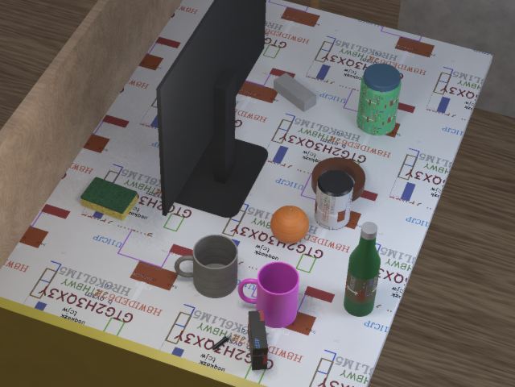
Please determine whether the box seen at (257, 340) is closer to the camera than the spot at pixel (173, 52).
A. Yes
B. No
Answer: A. Yes
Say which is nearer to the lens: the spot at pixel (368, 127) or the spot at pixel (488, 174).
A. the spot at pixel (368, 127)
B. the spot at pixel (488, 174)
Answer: A. the spot at pixel (368, 127)
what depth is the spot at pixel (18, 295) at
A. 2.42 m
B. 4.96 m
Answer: A. 2.42 m
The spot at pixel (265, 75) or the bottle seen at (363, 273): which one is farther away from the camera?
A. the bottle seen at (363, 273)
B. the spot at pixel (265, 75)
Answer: B. the spot at pixel (265, 75)
